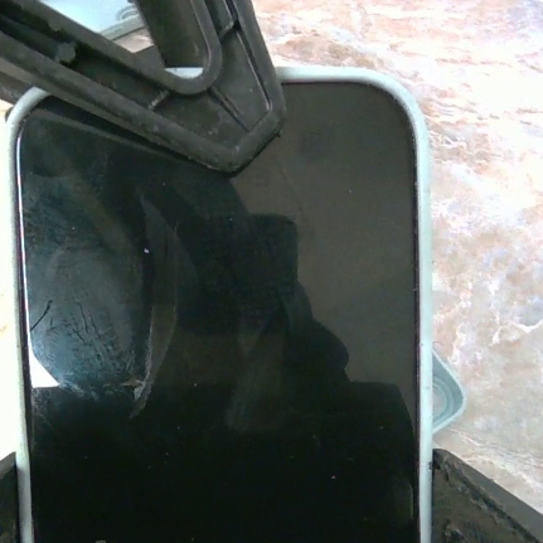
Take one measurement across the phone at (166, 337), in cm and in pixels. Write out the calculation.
Real size ~ 7.0 cm
Edges: (22, 341), (430, 331)
Size in pixels = sqrt((430 - 22)**2 + (341 - 331)**2) = 408 px
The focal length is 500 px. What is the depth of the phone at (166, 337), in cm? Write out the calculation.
Depth = focal length * real size / size in pixels = 500 * 7.0 / 408 = 8.6 cm
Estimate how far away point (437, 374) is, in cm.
26.4
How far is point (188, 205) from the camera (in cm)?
8.4
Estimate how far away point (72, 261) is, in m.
0.084
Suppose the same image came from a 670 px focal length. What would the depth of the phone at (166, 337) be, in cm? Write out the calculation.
Depth = focal length * real size / size in pixels = 670 * 7.0 / 408 = 11.5 cm
